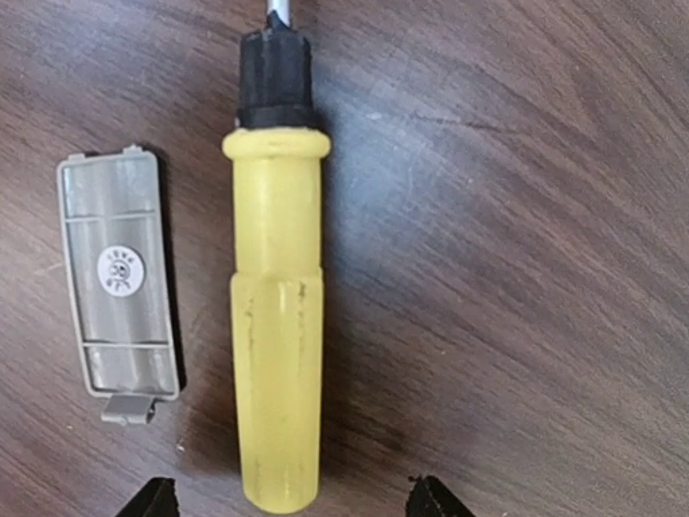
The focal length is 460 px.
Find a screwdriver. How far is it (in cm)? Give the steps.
Position in the image: (276, 147)
Endpoints: (234, 226), (320, 226)
Apparent size = 320 − 234 = 86 px
Physical size ≈ 1.5 cm
Depth = focal length × physical size / apparent size = 460 × 1.5 / 86 = 8.0 cm
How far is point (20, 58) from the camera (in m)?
0.089
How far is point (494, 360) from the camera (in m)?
0.097
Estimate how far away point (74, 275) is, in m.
0.096
